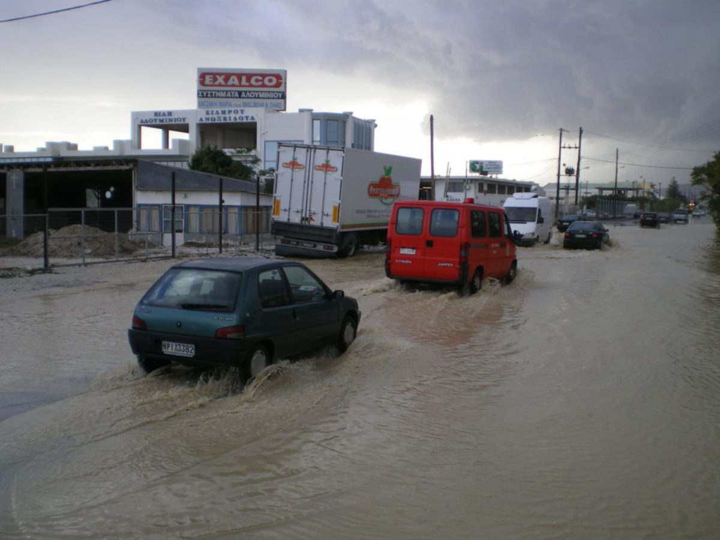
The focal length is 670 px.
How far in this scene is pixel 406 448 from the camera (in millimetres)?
5734

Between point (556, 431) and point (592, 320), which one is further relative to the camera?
point (592, 320)

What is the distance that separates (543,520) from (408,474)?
1094 millimetres

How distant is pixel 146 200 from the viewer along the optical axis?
30.6 meters

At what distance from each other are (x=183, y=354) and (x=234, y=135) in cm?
5333

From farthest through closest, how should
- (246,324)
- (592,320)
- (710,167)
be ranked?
(710,167), (592,320), (246,324)

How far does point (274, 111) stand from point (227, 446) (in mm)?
49278

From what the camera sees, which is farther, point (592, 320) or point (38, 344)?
point (592, 320)

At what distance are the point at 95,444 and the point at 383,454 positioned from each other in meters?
2.40

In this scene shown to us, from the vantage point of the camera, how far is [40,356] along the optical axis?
8.76 metres

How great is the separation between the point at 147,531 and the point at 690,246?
39.0 m

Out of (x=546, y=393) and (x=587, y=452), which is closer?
(x=587, y=452)

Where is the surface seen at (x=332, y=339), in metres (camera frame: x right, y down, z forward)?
(-0.35, 0.89, 8.63)

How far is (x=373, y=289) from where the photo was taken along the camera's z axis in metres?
15.4

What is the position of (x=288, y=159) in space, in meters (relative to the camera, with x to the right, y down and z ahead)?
(-2.42, -3.73, 22.66)

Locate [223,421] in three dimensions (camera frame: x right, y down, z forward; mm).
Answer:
(-1252, 1390, 6168)

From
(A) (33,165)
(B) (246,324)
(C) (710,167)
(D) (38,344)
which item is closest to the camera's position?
(B) (246,324)

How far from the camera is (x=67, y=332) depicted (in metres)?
10.5

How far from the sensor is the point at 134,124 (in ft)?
184

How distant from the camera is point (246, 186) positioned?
108ft

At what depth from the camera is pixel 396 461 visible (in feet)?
17.8

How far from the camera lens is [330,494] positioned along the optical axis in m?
4.82

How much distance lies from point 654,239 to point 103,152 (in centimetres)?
4365
